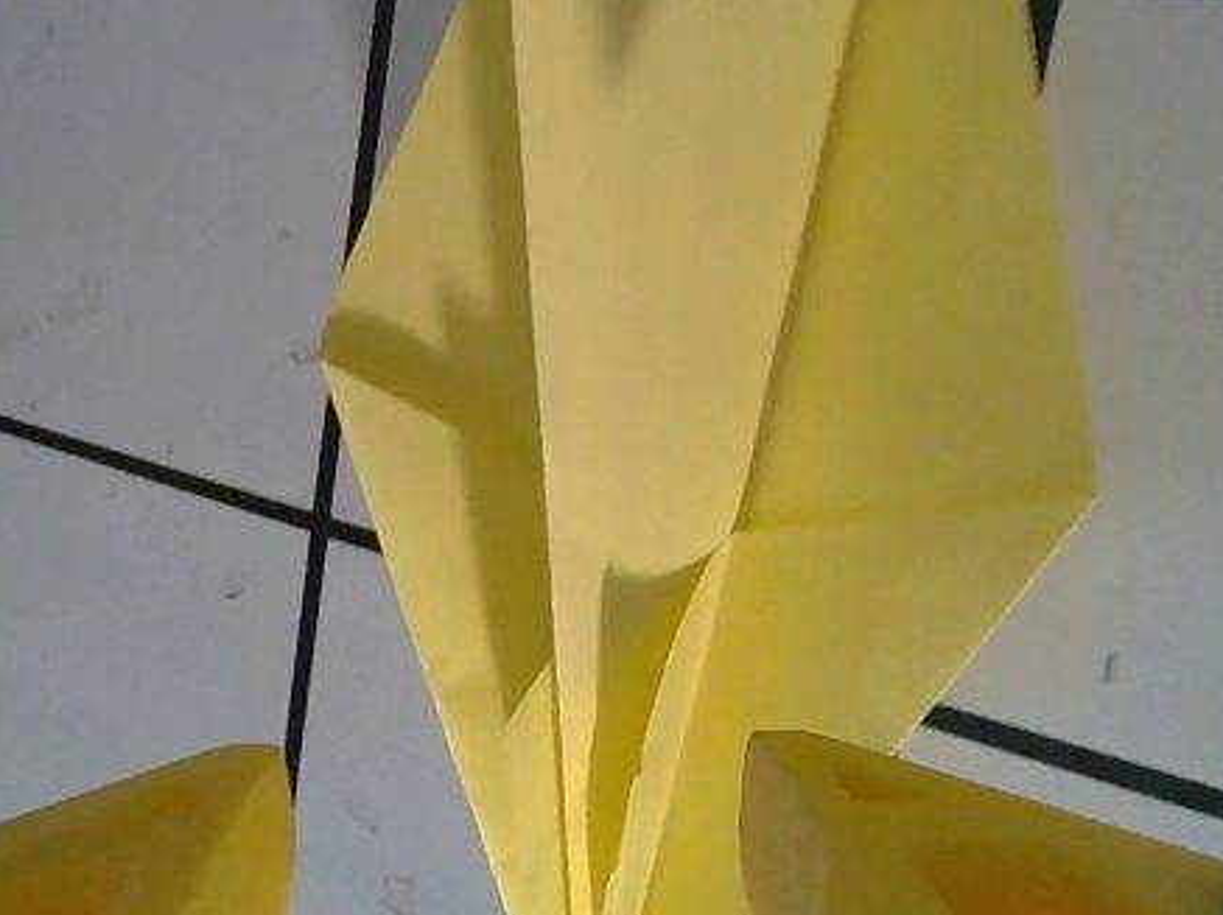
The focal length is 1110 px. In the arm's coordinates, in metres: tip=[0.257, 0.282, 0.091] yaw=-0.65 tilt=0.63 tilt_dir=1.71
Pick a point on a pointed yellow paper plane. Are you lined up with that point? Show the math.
Pointed yellow paper plane: pixel (757, 435)
Going straight down, the gripper lands at: (746, 609)
Error right in the image ≈ 0.002 m
Error up in the image ≈ 0.025 m
Image right, in the arm's axes = (cos(yaw), sin(yaw)) = (cos(-0.65), sin(-0.65)) = (0.796, -0.605)
Image up, in the arm's axes = (-sin(yaw), cos(yaw)) = (0.605, 0.796)
Move = error right × image right + error up × image up = 0.002 × (0.796, -0.605) + 0.025 × (0.605, 0.796) = (0.017, 0.019) m
Goal = tip + move = (0.257, 0.282) + (0.017, 0.019) = (0.274, 0.301) m
Distance to move = √(0.017² + 0.019²) = 0.025 m
Lined up (within 0.02 m)? 0.025 ≥ 0.02, so no
